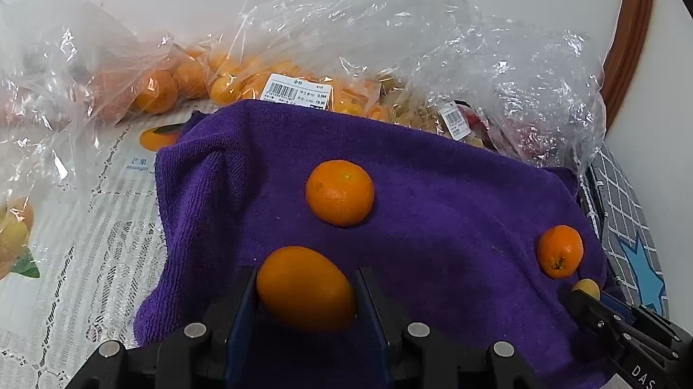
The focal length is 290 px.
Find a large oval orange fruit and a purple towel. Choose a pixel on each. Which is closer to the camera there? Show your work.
Large oval orange fruit: at (301, 287), depth: about 10.3 cm
Purple towel: at (455, 225), depth: about 19.4 cm
Compare the depths: 10.3 < 19.4
Closer: large oval orange fruit
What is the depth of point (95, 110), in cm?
17.0
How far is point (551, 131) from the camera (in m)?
0.250
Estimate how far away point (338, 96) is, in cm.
23.9
